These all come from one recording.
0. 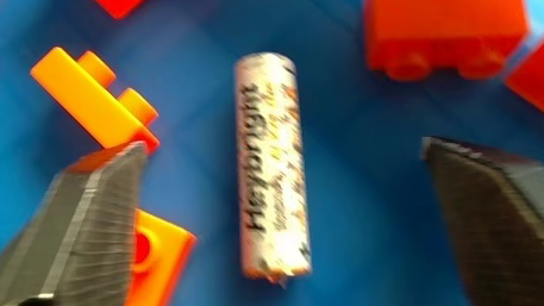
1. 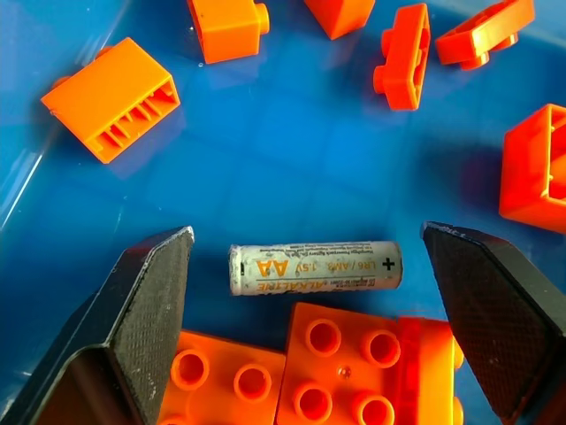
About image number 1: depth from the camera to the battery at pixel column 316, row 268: 0.094 m
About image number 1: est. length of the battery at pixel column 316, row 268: 0.047 m
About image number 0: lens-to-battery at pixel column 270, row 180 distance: 0.098 m
